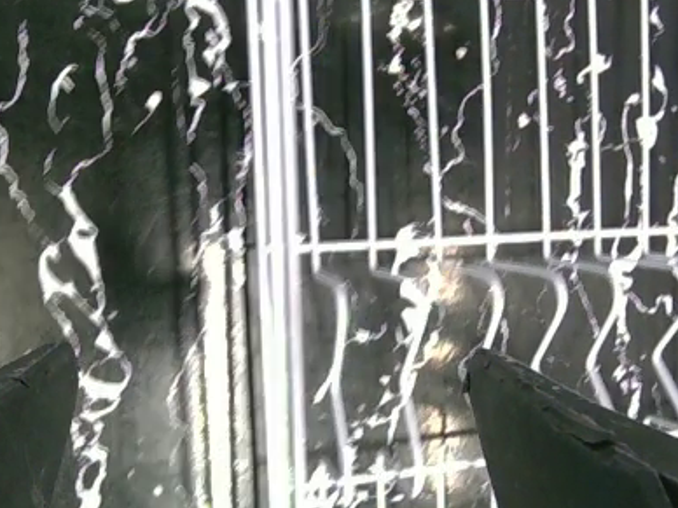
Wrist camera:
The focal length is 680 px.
Q1. Going 0.1 m along the direction the fingers point: short of the dish rack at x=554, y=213 still? (Y/N)
A1. Y

Q2. Need the left-right offset of the dish rack wrt the fingertips. (in m) No need to be exact.
A2. Right: 0.14 m

